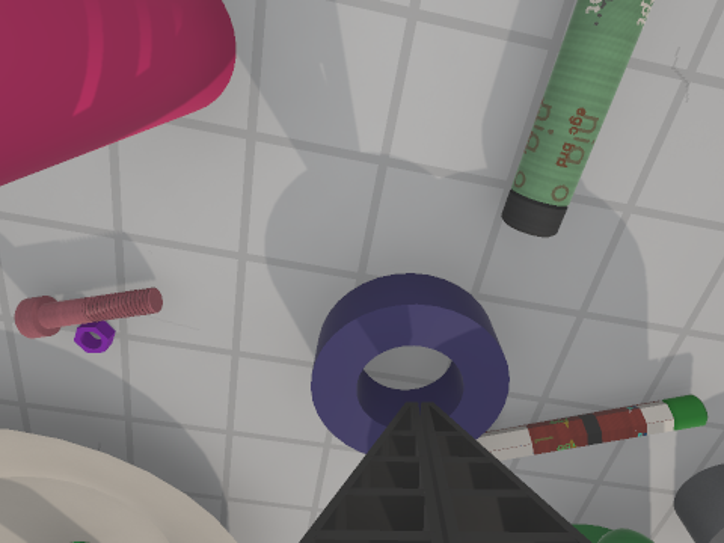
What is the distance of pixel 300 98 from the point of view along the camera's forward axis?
0.398ft

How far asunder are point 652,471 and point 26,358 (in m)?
0.231

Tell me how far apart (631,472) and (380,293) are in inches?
5.16

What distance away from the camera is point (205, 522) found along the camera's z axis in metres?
0.172

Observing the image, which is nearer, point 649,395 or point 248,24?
point 248,24

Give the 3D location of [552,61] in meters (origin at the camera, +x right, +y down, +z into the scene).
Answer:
(0.048, -0.053, 0.115)

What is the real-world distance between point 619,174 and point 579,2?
0.047 meters

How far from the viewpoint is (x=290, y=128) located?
12.5 centimetres

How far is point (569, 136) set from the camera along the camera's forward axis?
10.8 cm

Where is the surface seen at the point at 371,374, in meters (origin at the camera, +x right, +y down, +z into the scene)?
(0.003, 0.036, 0.160)

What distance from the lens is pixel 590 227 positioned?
0.441 feet

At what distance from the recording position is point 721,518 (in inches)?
6.40

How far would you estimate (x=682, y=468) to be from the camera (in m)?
0.177

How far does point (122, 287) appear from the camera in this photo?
0.147 m

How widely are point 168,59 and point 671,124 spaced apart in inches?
4.82

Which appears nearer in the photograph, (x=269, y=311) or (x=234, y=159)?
(x=234, y=159)

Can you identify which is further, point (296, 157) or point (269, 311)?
point (269, 311)

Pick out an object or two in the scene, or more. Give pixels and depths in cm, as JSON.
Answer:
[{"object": "cylinder", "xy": [41, 85], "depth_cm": 5.0}, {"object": "nut", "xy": [91, 341], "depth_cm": 15.4}, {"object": "marker", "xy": [573, 112], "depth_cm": 10.6}, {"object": "pencil", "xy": [596, 427], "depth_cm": 15.7}, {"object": "bolt", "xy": [80, 311], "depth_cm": 14.0}]
